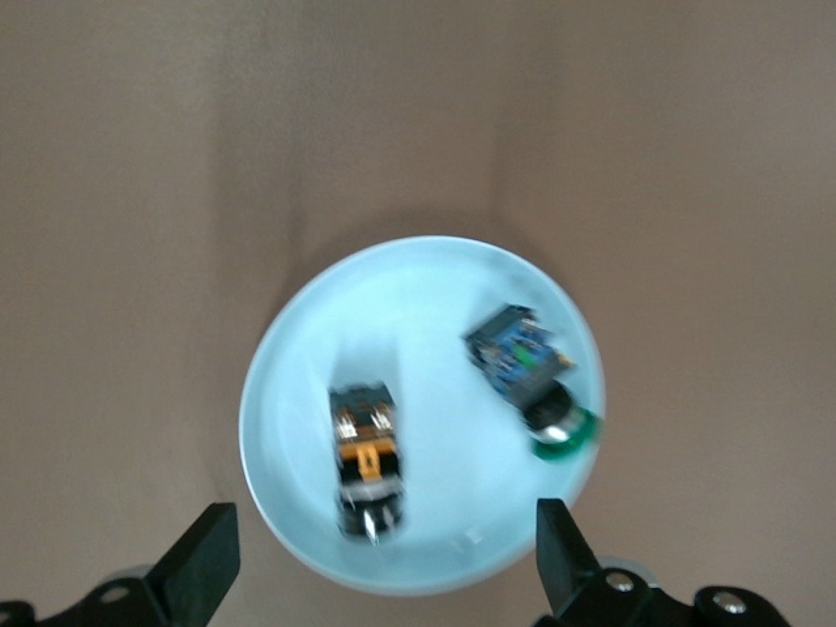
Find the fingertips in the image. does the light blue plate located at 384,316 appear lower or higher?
higher
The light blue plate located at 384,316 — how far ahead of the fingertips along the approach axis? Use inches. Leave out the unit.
3.7
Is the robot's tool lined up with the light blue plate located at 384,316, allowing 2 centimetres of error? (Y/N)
N
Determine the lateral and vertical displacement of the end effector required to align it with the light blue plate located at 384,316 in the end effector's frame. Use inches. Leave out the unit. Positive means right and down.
(-0.3, -2.2)
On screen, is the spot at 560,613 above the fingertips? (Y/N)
N
